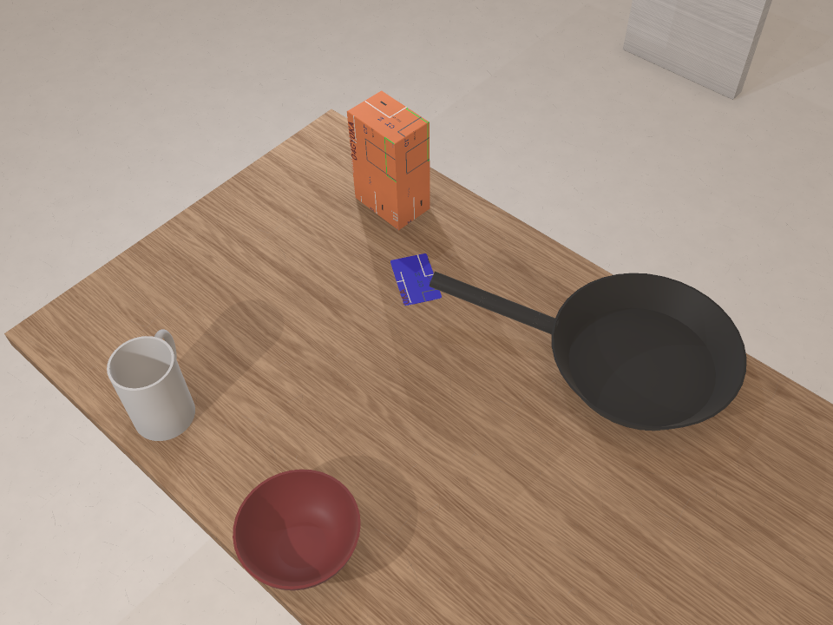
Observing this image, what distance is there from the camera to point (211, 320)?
1180mm

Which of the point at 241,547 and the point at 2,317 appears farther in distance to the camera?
the point at 2,317

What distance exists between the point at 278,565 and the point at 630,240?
158.5cm

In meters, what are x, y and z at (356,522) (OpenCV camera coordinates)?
(-0.066, 0.229, 0.949)

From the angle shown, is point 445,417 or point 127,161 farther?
point 127,161

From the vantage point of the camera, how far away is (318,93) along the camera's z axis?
106.34 inches

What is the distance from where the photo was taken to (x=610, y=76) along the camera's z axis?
107.33 inches

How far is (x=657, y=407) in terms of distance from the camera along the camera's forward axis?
3.537ft

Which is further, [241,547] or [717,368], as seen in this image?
[717,368]

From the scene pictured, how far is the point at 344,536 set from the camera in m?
0.968

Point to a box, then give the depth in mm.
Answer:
[390,159], 1180 mm

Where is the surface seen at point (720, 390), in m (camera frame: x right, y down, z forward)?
(0.377, 0.096, 1.078)

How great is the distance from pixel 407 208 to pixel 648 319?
0.374m

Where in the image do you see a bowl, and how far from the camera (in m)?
(297, 529), 0.986 m

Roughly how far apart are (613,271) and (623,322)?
3.603ft

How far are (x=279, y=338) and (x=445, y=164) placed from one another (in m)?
1.432

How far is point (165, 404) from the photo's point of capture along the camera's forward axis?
1.015m

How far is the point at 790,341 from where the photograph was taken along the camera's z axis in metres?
2.082

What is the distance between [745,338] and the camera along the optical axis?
2.090m
